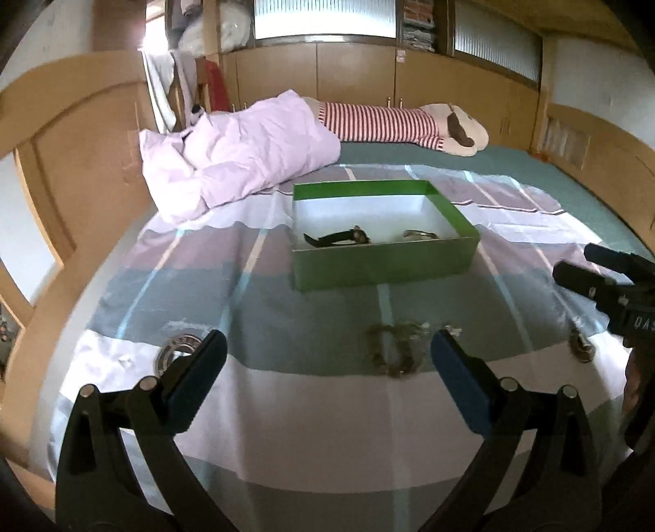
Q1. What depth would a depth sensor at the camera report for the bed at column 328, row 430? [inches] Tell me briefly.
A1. Roughly 8.1 in from the viewpoint.

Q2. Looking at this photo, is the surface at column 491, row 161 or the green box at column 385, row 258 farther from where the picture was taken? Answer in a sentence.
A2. That would be the surface at column 491, row 161.

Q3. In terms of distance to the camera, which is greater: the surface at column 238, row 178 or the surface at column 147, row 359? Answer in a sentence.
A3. The farther one is the surface at column 238, row 178.

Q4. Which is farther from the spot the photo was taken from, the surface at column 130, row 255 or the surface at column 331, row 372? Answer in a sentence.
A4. The surface at column 130, row 255 is farther.

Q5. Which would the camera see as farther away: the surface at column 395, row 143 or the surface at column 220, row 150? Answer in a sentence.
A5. The surface at column 395, row 143 is further.

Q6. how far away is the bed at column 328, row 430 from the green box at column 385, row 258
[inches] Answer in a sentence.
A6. It's about 8.6 in.

